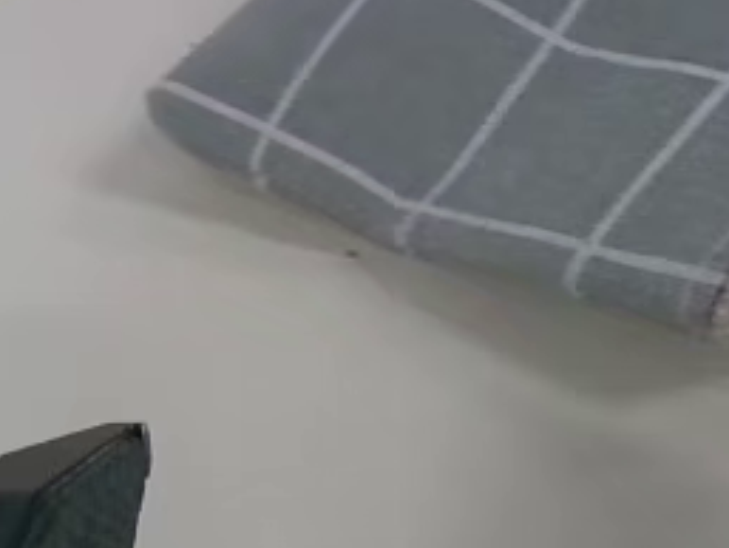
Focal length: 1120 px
Please determine how far apart the pouch at pixel column 679, row 32 and the point at column 588, row 291 are. Tell me briefly. I get 51 mm.
Please determine how far apart the point at column 390, row 245 and the point at column 699, row 120 are. Tell me briefly. I get 50 mm.
Please determine how far apart the point at column 168, row 203 and the point at column 477, row 543 are. Tell me briefly. I get 101 mm.
Please determine how far apart the point at column 526, row 427 and the point at column 191, row 211 are. Tell me briefly. I get 84 mm.
